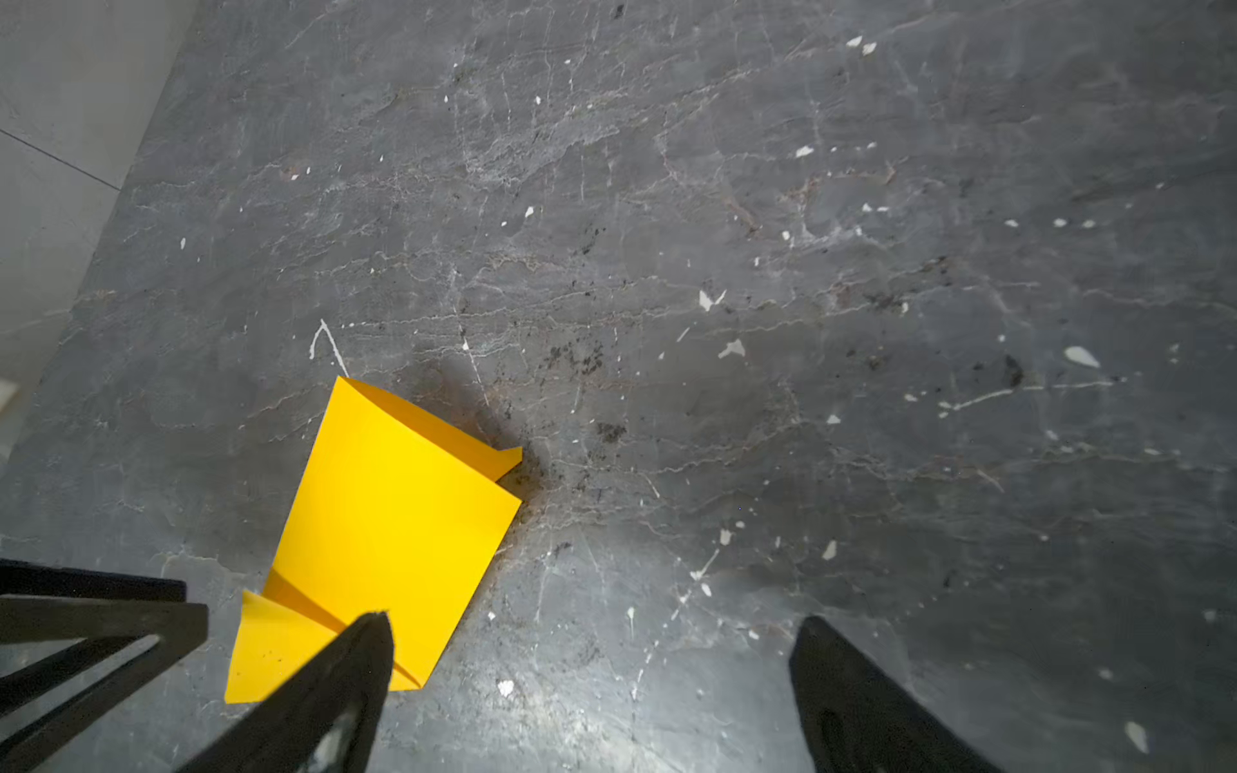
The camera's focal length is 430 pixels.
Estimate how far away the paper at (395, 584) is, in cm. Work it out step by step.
Real size ≈ 9.6 cm
Edges: (282, 536), (462, 613)
Size in the image = √((462 - 282)² + (613 - 536)²) = 196 px
Distance from the camera = focal length · real size / size in the image = 430 · 9.6 / 196 = 21.1 cm
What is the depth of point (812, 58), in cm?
20.1
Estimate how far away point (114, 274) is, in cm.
39.5
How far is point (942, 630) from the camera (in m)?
0.14
